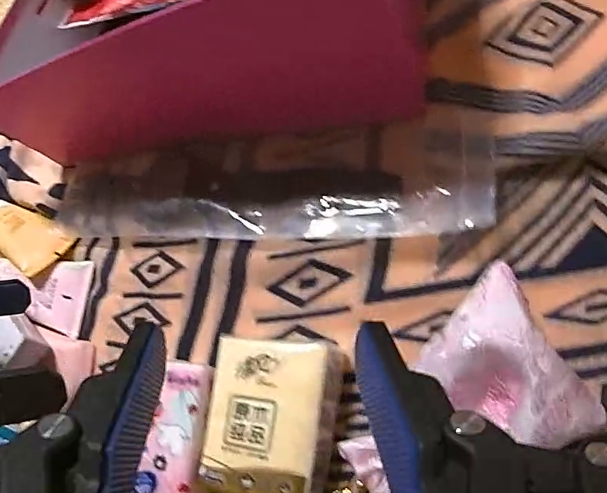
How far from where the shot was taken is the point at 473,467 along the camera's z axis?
0.230 feet

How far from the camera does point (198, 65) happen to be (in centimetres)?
20.9

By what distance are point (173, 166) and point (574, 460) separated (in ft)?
0.893

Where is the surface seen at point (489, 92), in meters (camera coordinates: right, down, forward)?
(0.094, -0.075, 0.216)

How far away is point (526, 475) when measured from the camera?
2.62 inches

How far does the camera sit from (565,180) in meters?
0.189

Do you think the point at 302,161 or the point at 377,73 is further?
the point at 302,161

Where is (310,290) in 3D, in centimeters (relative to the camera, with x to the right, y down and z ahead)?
(0.3, 2.1, 22.8)

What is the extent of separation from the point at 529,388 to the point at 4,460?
0.149 m

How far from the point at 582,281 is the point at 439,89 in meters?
0.119

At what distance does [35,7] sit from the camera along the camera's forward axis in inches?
12.38

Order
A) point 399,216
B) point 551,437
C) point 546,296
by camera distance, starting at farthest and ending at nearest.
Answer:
1. point 399,216
2. point 546,296
3. point 551,437

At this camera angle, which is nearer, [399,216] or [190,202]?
[399,216]

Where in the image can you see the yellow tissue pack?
(266, 425)

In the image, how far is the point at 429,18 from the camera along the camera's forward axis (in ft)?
0.802

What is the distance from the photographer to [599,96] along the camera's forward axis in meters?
0.190

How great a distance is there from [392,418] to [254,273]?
0.161m

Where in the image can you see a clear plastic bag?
(277, 187)

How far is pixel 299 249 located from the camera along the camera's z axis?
9.27 inches
